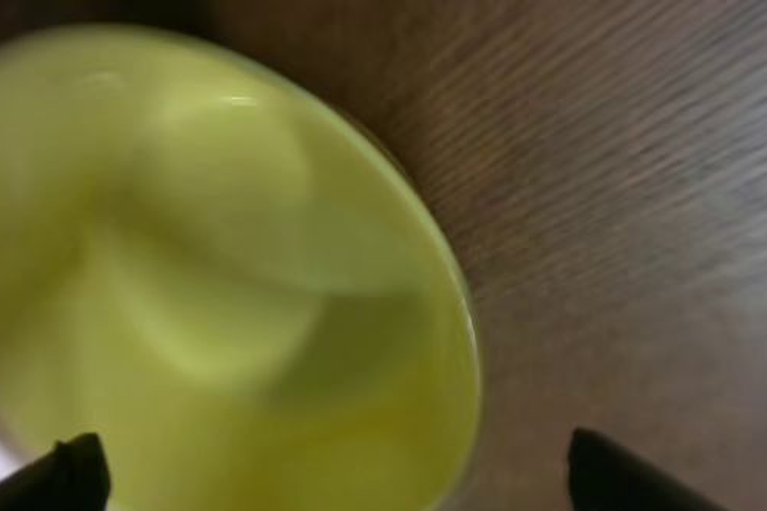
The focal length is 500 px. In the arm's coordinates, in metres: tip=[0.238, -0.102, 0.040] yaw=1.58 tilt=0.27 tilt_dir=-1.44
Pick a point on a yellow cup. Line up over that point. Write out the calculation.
Yellow cup: at (192, 284)
Spot straight below the gripper: (374, 326)
Offset right in the image ≈ -0.056 m
Offset up in the image ≈ 0.006 m
Image right, in the arm's axes = (cos(yaw), sin(yaw)) = (cos(1.58), sin(1.58)) = (-0.009, 1.000)
Image up, in the arm's axes = (-sin(yaw), cos(yaw)) = (-1.000, -0.009)
Move = offset right × image right + offset up × image up = -0.056 × (-0.009, 1.000) + 0.006 × (-1.000, -0.009) = (-0.005, -0.056) m
Goal = tip + move = (0.238, -0.102) + (-0.005, -0.056) = (0.233, -0.158) m
Distance to move = √((-0.005)² + (-0.056)²) = 0.056 m
Lined up before the move (within 0.02 m)? 0.056 ≥ 0.02, so no
